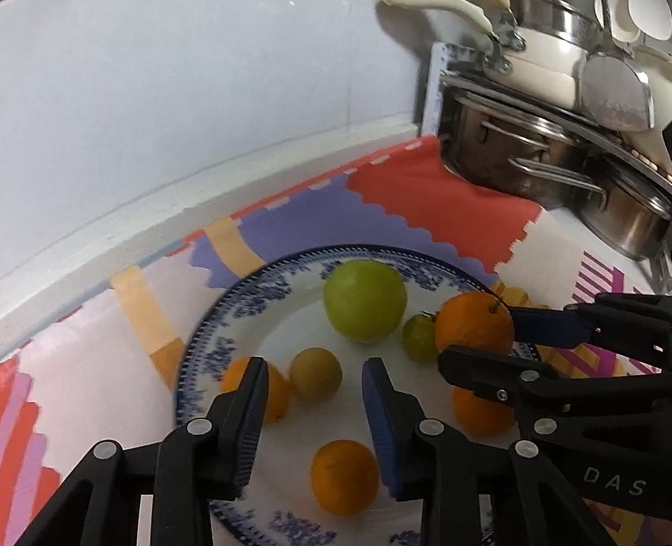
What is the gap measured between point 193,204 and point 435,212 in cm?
22.7

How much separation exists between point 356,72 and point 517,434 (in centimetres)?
34.6

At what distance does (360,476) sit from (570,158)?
390 mm

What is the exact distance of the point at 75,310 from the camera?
0.185 metres

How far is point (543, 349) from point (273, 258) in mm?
219

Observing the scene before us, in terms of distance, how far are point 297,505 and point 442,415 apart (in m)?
0.090

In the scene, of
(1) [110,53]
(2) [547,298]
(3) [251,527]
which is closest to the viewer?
(3) [251,527]

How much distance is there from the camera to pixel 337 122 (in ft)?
1.050

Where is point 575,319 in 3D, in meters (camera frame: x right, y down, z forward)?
(0.113, 0.020, 0.121)

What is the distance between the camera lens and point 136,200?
209 millimetres

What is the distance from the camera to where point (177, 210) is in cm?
22.7

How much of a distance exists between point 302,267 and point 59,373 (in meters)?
0.197

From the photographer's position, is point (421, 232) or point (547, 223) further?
point (547, 223)

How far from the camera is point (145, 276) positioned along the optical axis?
217mm

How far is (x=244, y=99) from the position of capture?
0.757 ft

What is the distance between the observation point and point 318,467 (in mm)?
119

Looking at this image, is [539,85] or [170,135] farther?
[539,85]

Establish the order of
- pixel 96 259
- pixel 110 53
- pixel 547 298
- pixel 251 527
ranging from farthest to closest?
pixel 547 298
pixel 96 259
pixel 110 53
pixel 251 527

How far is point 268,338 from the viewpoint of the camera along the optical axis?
0.192 meters

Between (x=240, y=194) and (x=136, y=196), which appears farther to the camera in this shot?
(x=240, y=194)

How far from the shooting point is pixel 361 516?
0.383 feet

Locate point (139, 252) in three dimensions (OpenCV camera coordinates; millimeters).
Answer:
(-149, -17, 215)

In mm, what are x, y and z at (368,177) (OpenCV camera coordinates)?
(36, -103, 341)
